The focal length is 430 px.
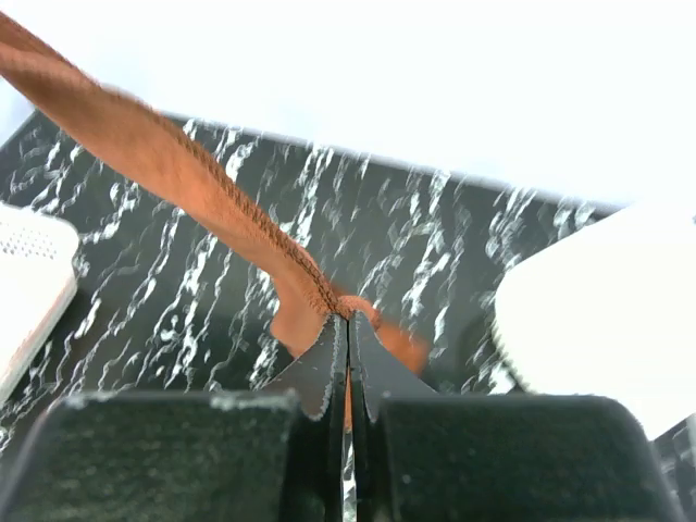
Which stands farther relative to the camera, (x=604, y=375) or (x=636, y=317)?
(x=636, y=317)

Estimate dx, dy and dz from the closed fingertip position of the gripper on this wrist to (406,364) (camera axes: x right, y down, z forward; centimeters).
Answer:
(7.2, 11.1, 40.9)

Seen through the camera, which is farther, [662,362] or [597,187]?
[597,187]

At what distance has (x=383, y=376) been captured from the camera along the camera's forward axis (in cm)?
8.8

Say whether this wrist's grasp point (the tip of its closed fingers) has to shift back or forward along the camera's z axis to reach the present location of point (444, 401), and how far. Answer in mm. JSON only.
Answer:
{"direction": "back", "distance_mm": 115}

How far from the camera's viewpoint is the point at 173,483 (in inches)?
1.18

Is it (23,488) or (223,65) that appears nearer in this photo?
(23,488)

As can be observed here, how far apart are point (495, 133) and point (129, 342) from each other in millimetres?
609

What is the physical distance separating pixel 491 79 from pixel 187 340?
54.6 centimetres

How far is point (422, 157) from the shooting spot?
0.736 m

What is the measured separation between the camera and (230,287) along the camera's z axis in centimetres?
60.4

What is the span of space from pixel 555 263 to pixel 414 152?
11.65 inches

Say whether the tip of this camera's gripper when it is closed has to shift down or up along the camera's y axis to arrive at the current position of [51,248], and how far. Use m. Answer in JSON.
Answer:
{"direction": "up", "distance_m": 0.041}

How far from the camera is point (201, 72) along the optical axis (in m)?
0.684

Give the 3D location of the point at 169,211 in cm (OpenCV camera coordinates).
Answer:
(-28.6, -8.5, 66.3)

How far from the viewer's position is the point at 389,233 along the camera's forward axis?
0.678m

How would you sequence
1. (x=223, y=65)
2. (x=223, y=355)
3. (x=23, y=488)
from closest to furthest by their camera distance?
1. (x=23, y=488)
2. (x=223, y=355)
3. (x=223, y=65)

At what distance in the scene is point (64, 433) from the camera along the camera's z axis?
0.106ft

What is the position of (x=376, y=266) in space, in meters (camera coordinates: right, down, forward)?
(0.037, 0.002, 0.643)

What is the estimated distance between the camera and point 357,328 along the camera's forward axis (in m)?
0.123

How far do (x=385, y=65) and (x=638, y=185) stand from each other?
45.5cm

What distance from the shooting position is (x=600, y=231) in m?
0.614

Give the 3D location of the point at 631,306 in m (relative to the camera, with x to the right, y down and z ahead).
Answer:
(0.412, 0.060, 0.622)

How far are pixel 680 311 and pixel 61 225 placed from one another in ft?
2.798

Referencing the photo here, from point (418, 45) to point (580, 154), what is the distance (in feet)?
1.018

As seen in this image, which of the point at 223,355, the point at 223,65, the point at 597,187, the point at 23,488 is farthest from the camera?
the point at 597,187

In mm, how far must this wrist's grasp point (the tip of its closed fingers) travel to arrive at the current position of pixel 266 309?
460
